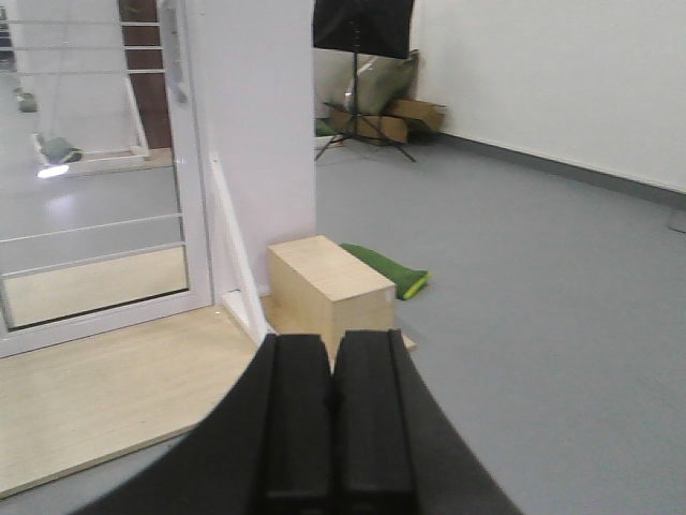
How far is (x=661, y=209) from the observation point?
307.5cm

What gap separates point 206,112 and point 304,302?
70.0cm

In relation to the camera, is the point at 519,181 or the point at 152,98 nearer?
the point at 152,98

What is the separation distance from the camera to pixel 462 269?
7.639 ft

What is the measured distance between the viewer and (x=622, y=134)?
129.78 inches

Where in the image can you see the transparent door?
(91, 192)

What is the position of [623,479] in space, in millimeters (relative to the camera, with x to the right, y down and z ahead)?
(695, 588, 1287)

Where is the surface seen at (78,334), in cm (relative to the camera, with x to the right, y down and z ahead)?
(-82.9, 32.7, 174.4)

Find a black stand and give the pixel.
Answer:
[356, 94]

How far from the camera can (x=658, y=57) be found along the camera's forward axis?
3.032 metres

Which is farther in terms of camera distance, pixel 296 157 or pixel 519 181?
pixel 519 181

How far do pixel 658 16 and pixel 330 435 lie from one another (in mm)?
3622

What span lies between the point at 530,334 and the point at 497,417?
484 millimetres

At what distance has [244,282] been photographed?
1.705 metres

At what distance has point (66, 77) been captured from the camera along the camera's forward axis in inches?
59.85

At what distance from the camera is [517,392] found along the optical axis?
157.4 cm

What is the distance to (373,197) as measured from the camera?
323.9 cm

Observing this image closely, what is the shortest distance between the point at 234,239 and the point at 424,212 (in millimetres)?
1523

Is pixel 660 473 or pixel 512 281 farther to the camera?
pixel 512 281
